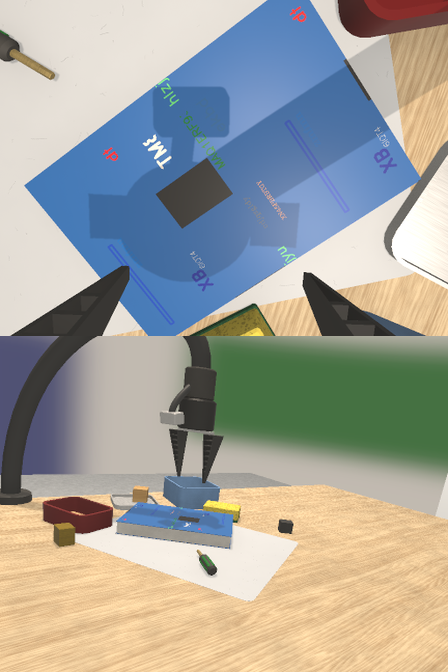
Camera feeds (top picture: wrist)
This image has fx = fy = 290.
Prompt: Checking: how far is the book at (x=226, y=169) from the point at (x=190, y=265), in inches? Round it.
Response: They're about 3 inches apart.

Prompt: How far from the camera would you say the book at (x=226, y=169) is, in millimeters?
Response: I'd estimate 206 millimeters.

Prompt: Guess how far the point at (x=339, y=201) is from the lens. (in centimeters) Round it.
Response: I'd estimate 21 centimeters.

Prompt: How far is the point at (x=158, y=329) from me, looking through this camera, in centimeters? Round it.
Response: The point at (x=158, y=329) sits about 23 centimeters away.

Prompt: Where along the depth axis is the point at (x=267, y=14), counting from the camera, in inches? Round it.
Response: Somewhere near 7 inches.

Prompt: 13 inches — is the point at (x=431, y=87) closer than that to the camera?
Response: Yep.

